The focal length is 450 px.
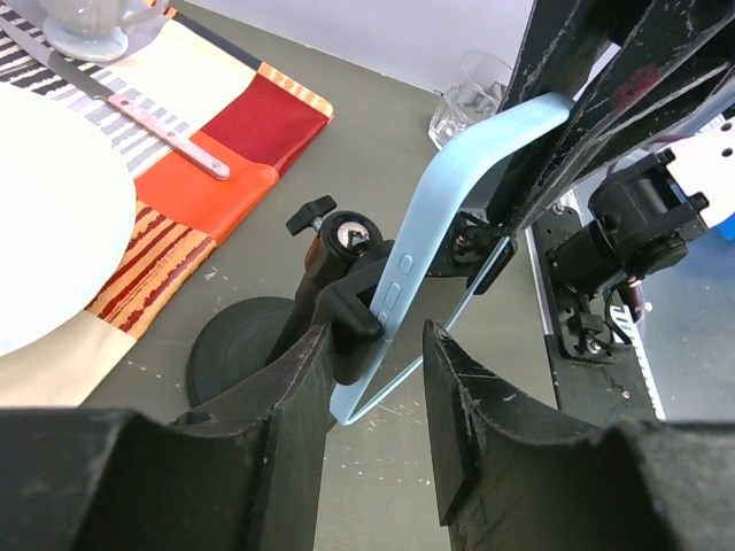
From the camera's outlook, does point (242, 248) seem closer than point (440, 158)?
No

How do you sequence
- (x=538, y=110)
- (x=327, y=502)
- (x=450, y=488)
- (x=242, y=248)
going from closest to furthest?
1. (x=450, y=488)
2. (x=538, y=110)
3. (x=327, y=502)
4. (x=242, y=248)

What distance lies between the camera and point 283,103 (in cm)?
43.5

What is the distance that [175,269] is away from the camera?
0.317 m

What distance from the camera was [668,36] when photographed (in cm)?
10.6

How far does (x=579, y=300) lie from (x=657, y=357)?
115mm

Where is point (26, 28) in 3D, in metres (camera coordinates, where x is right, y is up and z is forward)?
(-0.293, 0.210, 0.377)

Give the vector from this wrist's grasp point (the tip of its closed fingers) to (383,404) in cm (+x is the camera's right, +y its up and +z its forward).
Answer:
(0.6, -7.8, 18.9)

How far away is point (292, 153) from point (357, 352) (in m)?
0.311

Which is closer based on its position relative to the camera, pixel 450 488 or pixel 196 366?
pixel 450 488

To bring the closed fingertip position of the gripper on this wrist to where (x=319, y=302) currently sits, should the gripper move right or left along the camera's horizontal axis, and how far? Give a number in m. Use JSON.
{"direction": "left", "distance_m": 0.018}

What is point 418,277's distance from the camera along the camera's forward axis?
120 mm

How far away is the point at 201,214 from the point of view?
0.352m

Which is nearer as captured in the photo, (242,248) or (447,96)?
(242,248)

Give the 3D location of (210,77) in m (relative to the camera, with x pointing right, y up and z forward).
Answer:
(-0.155, 0.190, 0.425)

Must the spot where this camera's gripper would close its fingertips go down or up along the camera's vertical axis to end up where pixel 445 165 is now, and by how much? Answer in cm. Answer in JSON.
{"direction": "up", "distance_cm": 4.4}

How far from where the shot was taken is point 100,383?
27.4cm

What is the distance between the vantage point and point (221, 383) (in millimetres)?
293

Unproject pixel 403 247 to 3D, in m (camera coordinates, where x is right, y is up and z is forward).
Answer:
(0.008, 0.008, 0.118)

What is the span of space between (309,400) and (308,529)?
0.030 metres

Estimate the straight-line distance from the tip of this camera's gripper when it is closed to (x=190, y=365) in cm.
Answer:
19.3

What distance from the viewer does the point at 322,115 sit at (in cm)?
44.2

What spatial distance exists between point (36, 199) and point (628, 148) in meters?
0.341

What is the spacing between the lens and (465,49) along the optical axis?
0.554 m

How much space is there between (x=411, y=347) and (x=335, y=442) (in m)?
0.169

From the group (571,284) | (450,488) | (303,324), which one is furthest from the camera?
(571,284)

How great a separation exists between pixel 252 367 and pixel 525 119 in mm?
251
